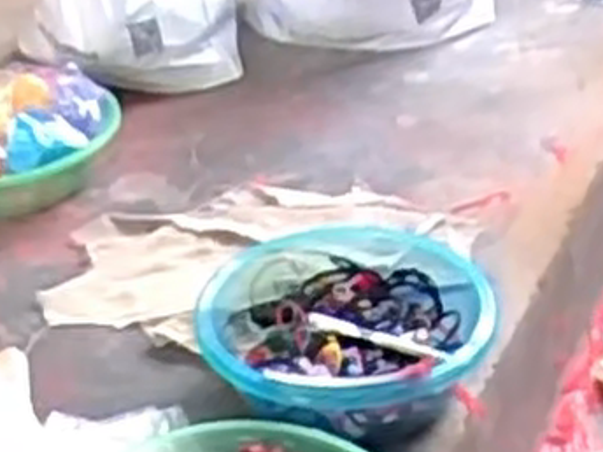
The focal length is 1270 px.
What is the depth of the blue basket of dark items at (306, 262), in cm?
101.3
